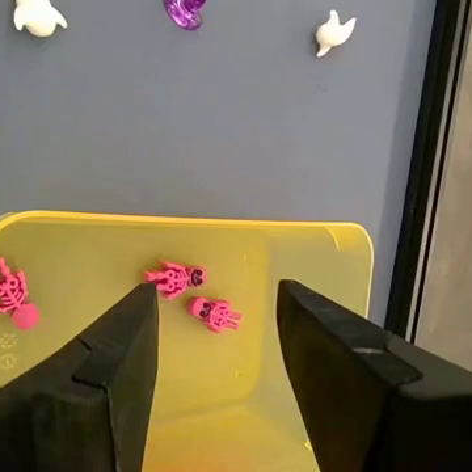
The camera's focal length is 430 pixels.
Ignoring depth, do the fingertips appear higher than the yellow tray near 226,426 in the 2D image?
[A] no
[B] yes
B
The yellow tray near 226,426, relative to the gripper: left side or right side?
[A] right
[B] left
A
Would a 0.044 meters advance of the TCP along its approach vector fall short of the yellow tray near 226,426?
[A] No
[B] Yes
B
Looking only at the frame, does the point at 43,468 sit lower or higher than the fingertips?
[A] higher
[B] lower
B
